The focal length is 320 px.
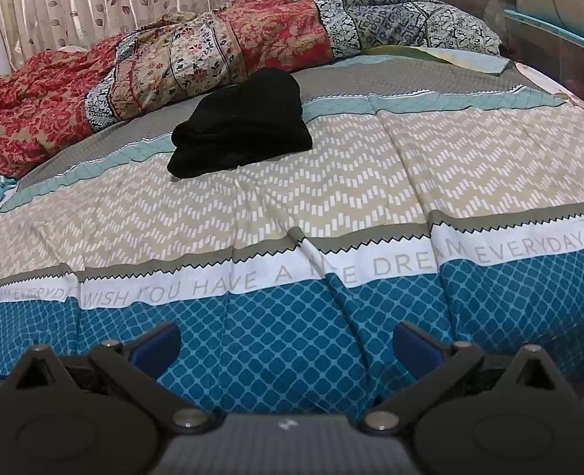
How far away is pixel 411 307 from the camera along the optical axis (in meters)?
0.221

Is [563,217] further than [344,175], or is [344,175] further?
[344,175]

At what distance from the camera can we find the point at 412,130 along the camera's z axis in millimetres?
419

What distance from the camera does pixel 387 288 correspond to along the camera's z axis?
0.789ft

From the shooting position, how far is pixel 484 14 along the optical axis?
73.9cm

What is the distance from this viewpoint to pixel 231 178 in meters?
0.420

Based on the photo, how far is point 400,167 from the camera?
0.355 m

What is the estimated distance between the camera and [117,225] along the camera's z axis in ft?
1.269

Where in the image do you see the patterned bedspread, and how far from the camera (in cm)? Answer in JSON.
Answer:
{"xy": [336, 185], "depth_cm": 34.9}

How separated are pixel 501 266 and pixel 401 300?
95 millimetres

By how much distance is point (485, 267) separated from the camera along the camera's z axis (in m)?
0.230

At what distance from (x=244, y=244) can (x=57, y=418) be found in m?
0.272

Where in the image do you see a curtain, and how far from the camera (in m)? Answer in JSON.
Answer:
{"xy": [118, 2], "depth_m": 0.948}

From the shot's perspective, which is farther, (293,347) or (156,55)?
(156,55)

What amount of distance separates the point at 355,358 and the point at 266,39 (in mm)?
720

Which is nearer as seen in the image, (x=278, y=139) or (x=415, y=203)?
(x=415, y=203)

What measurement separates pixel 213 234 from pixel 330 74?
0.507m

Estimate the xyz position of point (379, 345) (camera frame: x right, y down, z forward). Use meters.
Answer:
(0.059, 0.073, 0.205)

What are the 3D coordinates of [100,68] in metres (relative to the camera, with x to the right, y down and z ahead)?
(-0.624, -0.562, 0.820)
